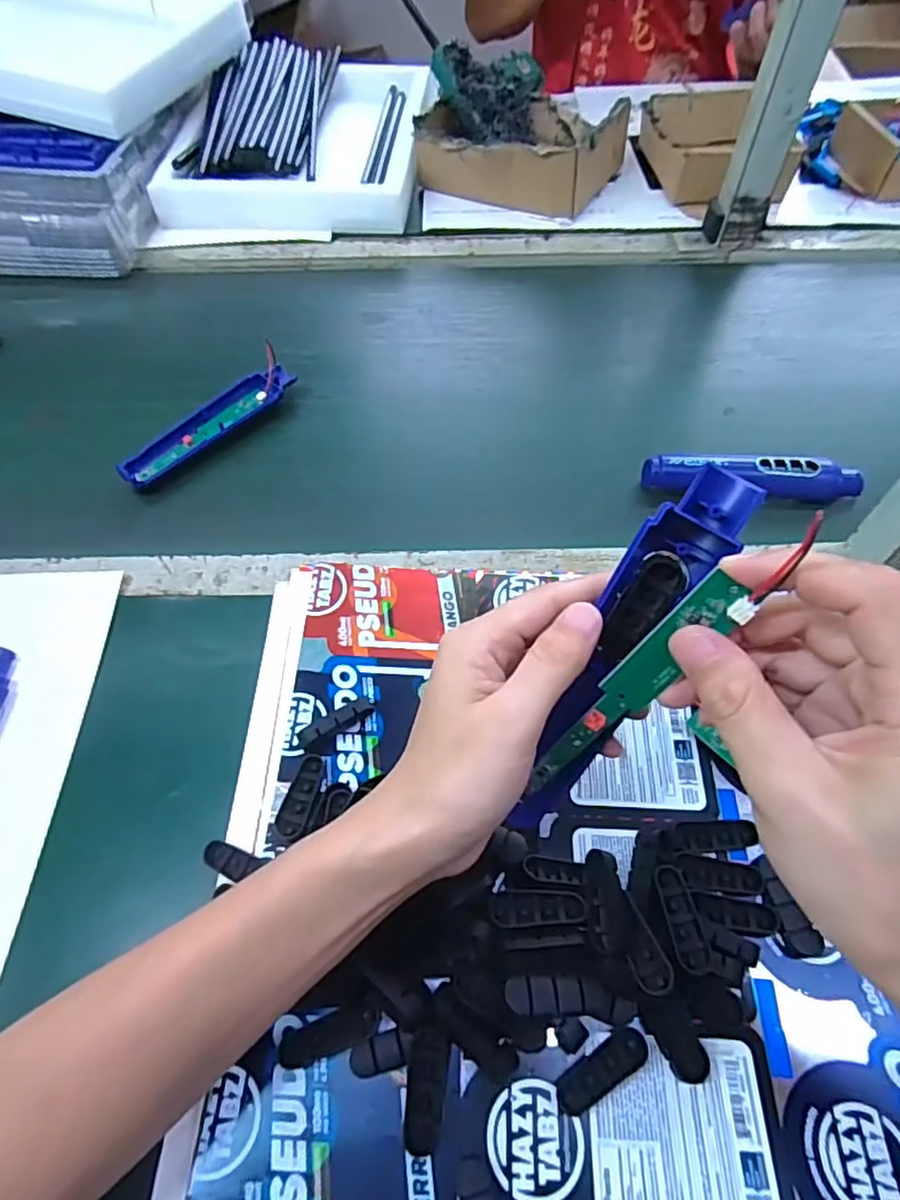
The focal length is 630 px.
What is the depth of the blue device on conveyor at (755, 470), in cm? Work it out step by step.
Edge pixels: (642, 468), (863, 485)
True size ≈ 18.1 cm
Apparent size = sqrt((863 - 642)^2 + (485 - 468)^2) = 222 px
Distance = focal length * true size / apparent size = 630 * 18.1 / 222 = 51.4 cm
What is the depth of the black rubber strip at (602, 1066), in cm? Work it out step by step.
Edge pixels: (559, 1107), (644, 1037)
True size ≈ 5.1 cm
Apparent size = sqrt((644 - 559)^2 + (1107 - 1037)^2) = 110 px
Distance = focal length * true size / apparent size = 630 * 5.1 / 110 = 29.2 cm
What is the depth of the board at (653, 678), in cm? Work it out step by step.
Edge pixels: (526, 796), (740, 586)
True size ≈ 12.0 cm
Apparent size = sqrt((740 - 526)^2 + (796 - 586)^2) = 300 px
Distance = focal length * true size / apparent size = 630 * 12.0 / 300 = 25.2 cm
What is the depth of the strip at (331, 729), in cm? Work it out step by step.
Edge pixels: (301, 750), (371, 702)
True size ≈ 5.2 cm
Apparent size = sqrt((371 - 301)^2 + (750 - 702)^2) = 85 px
Distance = focal length * true size / apparent size = 630 * 5.2 / 85 = 38.5 cm
